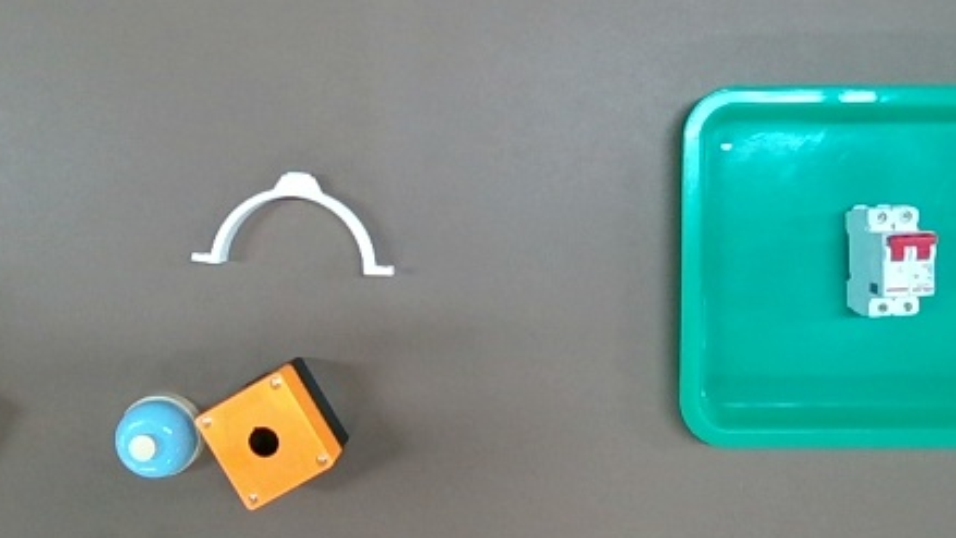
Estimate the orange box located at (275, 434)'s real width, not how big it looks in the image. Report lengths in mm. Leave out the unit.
85
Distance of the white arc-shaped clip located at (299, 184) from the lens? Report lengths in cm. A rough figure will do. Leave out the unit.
63
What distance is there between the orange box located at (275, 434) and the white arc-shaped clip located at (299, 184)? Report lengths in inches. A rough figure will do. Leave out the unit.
7
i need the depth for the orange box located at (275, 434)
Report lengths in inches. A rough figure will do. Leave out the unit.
23
